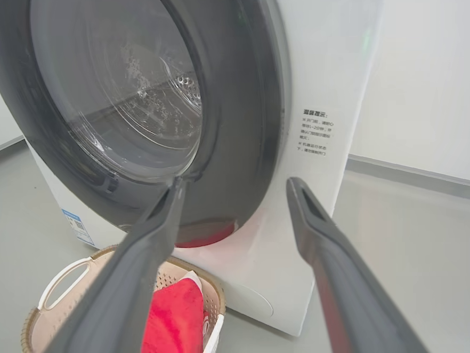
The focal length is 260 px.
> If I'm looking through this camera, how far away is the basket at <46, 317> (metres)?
0.394 metres
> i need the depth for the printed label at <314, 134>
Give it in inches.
9.8 inches
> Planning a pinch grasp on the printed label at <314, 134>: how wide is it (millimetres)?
29 millimetres
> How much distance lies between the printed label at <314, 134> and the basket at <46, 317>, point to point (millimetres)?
461 millimetres
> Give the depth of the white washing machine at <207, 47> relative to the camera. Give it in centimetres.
21.7 centimetres
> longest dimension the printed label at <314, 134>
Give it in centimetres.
4.3 centimetres
